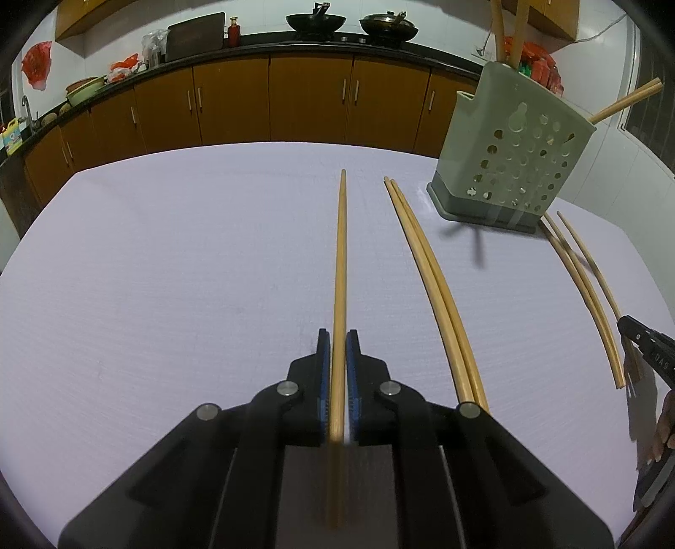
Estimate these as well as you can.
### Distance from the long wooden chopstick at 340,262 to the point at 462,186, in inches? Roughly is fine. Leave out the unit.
5

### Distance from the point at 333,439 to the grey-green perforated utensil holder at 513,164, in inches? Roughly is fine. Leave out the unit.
9

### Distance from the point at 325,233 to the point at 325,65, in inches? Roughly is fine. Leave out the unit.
46

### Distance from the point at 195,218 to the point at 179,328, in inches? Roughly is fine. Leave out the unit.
4

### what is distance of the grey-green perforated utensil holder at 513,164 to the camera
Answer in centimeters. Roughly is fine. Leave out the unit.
17

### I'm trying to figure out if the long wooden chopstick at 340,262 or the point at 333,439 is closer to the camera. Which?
point at 333,439

